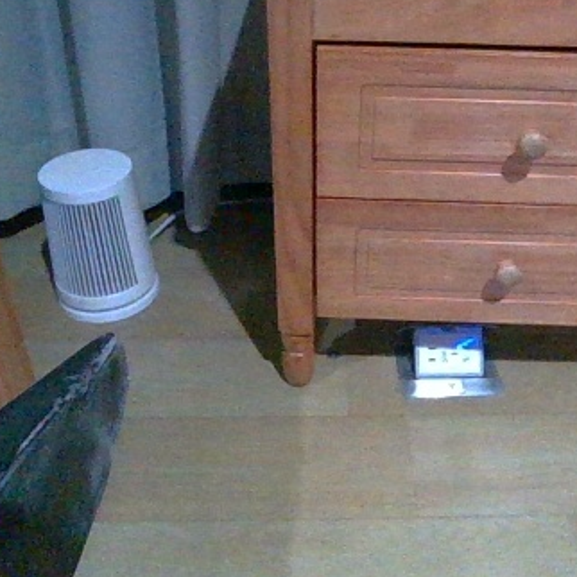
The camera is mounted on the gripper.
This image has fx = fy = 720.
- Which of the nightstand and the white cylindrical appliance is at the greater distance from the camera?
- the white cylindrical appliance
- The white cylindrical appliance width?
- 12.0 cm
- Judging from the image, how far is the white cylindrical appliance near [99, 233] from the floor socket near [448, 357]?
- 43.5 cm
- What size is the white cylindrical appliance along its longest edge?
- 21.9 cm
